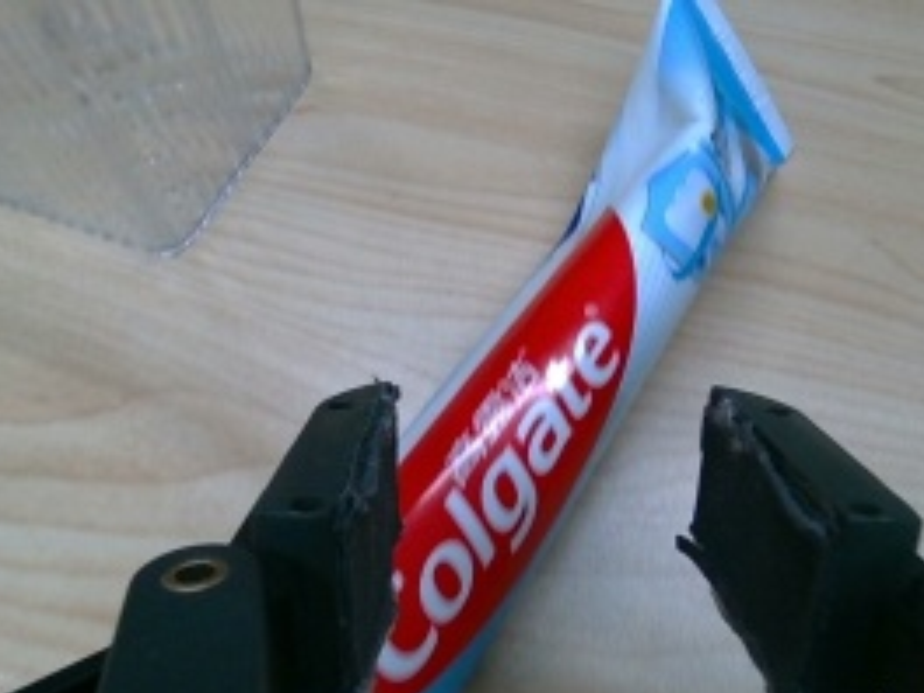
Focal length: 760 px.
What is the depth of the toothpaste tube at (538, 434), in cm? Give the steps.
Actual size ≈ 3.0 cm
Opposite edges: (449, 382), (591, 466)
Size in the image = √((591 − 449)² + (466 − 382)²) = 165 px
Distance from the camera = focal length × actual size / size in the image = 760 × 3.0 / 165 = 13.8 cm
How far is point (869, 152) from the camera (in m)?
0.21
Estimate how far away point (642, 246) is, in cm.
14.5
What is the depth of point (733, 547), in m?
0.09
